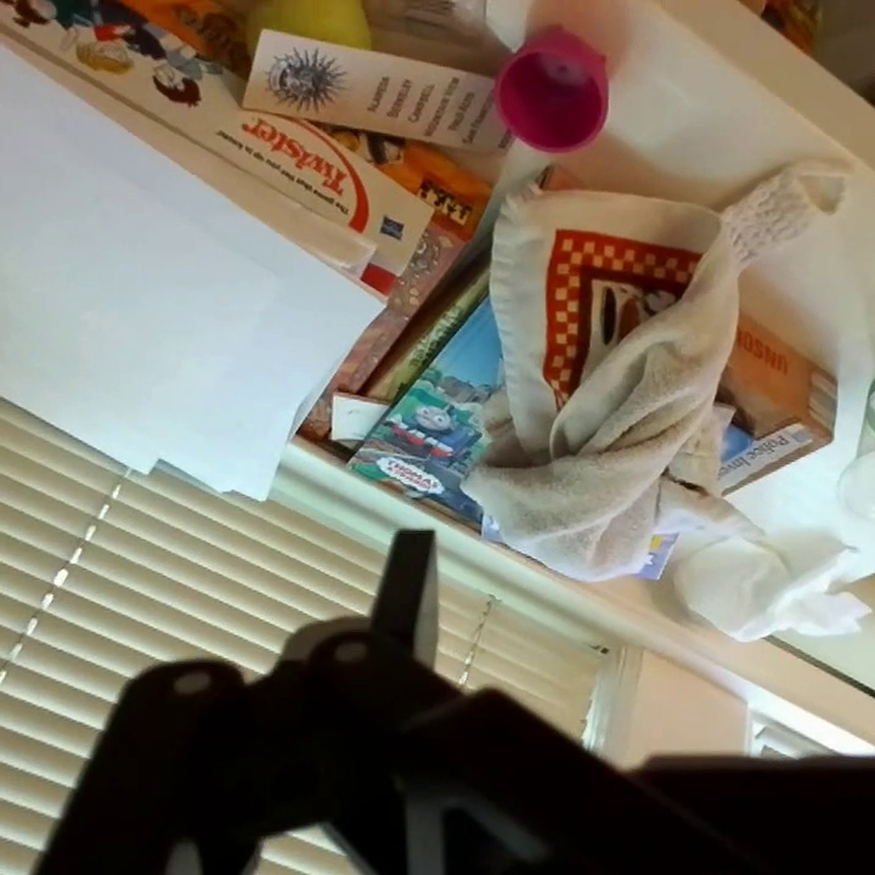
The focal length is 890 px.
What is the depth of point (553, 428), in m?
0.524
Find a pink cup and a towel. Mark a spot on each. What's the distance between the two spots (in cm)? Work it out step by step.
Pink cup: pixel (552, 80), depth ≈ 46.1 cm
Towel: pixel (617, 265), depth ≈ 50.0 cm
Gap in the image plane ≈ 9.6 cm
Depth gap = 50.0 - 46.1 = 3.9 cm
Total distance = √(gap in the image plane² + depth gap²) = √(9.6² + 3.9²) = 10.4 cm
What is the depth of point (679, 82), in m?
0.455
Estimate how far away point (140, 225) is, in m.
0.463
